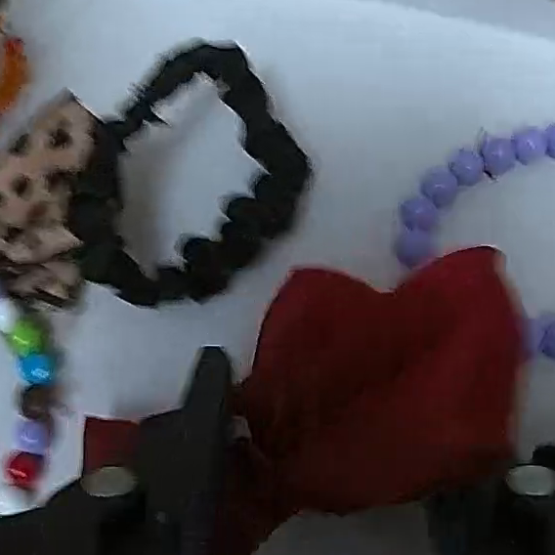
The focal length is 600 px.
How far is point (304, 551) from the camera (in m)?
0.114
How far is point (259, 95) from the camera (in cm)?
16.3
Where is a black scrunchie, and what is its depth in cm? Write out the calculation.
Position in the image: (256, 215)
Opposite edges: (84, 279), (269, 103)
Size in pixels = √((269 − 84)² + (279 − 103)²) = 255 px
Actual size ≈ 6.7 cm
Distance = focal length × actual size / size in pixels = 600 × 6.7 / 255 = 15.8 cm
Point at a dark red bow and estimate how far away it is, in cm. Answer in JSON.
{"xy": [370, 397], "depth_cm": 10.1}
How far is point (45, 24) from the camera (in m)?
0.234
